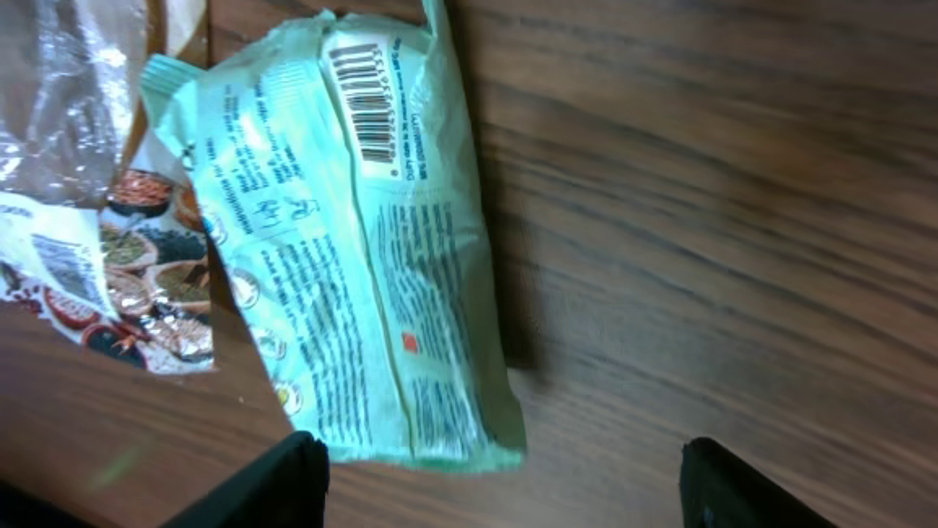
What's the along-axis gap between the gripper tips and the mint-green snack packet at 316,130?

4.5 cm

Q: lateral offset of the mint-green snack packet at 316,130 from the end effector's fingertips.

left by 4.4 cm

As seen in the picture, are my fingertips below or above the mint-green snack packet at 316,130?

below

